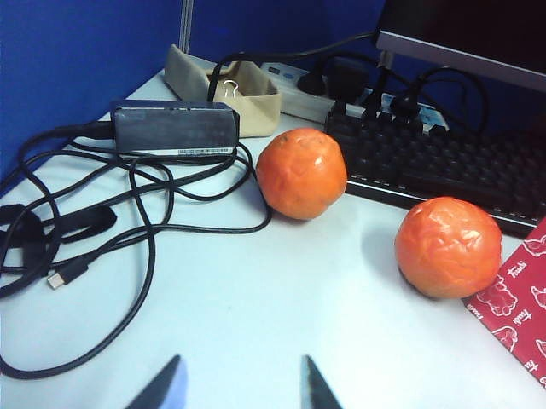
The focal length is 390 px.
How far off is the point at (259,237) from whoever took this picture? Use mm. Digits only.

319

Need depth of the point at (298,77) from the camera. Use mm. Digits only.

535

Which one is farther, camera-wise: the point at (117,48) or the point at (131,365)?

point at (117,48)

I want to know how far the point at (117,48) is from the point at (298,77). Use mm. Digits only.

234

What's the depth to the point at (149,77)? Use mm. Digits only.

506

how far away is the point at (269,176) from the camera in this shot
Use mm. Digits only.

316

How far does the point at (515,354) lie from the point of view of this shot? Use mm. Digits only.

283

